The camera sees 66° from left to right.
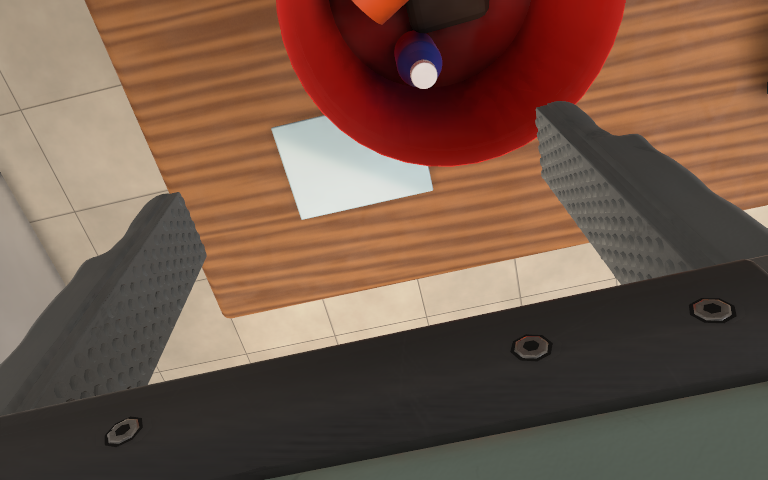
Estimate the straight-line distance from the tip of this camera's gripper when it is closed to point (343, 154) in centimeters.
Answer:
56.8

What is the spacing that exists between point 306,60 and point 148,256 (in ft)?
1.345

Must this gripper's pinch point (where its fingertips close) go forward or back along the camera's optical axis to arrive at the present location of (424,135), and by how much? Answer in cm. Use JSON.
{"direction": "forward", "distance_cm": 40.9}

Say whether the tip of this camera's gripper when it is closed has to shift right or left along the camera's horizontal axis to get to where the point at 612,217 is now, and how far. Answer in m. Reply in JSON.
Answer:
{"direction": "right", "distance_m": 0.055}

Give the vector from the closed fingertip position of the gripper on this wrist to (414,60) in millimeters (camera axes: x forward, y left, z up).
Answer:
(407, -37, 163)

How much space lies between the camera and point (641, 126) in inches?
29.14

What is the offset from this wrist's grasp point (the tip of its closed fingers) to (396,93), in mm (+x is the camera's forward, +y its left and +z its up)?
(487, -21, 150)

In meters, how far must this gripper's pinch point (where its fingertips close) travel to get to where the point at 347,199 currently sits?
0.590

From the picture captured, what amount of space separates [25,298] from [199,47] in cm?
125.3

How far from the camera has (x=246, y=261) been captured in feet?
2.678

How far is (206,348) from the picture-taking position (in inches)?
75.06

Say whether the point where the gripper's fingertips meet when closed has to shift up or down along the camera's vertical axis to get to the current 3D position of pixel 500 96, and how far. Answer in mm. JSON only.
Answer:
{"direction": "up", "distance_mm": 135}

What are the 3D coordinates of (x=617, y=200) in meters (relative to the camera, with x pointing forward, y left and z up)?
(0.118, -0.047, 0.008)

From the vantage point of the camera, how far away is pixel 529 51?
0.636m

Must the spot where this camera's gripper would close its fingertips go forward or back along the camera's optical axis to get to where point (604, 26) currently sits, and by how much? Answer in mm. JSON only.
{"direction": "forward", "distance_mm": 326}

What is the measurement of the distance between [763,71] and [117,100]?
1420mm

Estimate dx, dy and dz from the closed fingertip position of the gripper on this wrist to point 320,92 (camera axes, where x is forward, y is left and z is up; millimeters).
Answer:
(345, 50, 115)

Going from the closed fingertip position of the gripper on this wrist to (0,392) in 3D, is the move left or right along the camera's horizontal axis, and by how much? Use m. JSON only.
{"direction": "left", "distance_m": 0.062}

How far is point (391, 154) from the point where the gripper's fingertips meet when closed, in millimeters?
371

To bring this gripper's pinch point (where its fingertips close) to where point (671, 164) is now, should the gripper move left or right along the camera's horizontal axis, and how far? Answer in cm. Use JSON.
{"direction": "right", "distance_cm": 6.6}
